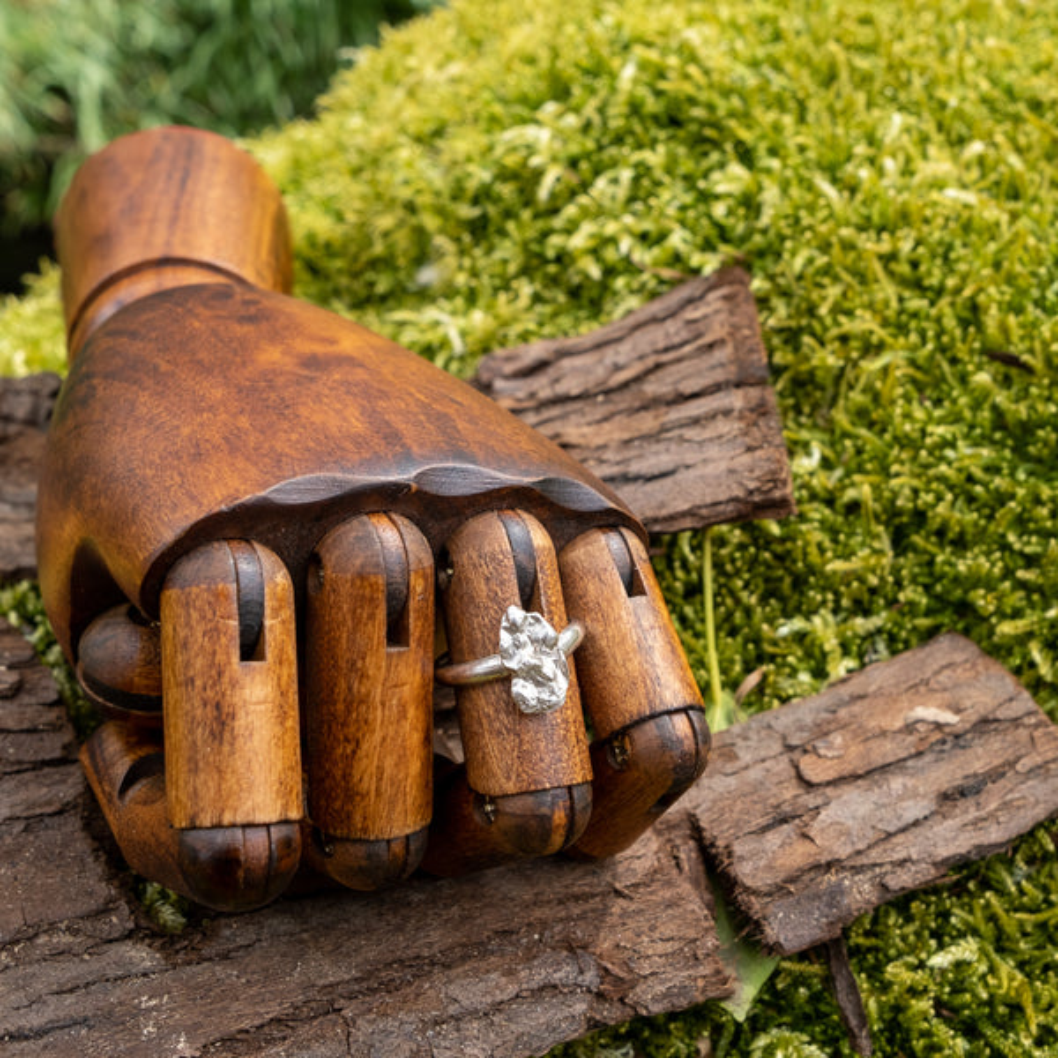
(1) Is the silver ring located at (524, 662) or the tree bark piece located at (663, 406) the nearer one?
Solution: silver ring
(2) The silver ring located at (524, 662) to the tree bark piece located at (663, 406), how far, in centimetres? Round it. Digits only.
Solution: 10
(3) depth of the point at (517, 549)
(Unit: centimetres) Round it. Digits only.
Solution: 24
(4) quick check: the point at (632, 903) or the point at (866, 630) closer to cam?
Solution: point at (632, 903)
(5) How far away from the viewer does the point at (630, 210) sit, in centimetres? Round it. Digits only.
Solution: 36
(6) If I drew a straight line from the point at (632, 903) to the point at (630, 210), how long would it be, in centimetres? Round it. Digits only.
Solution: 16
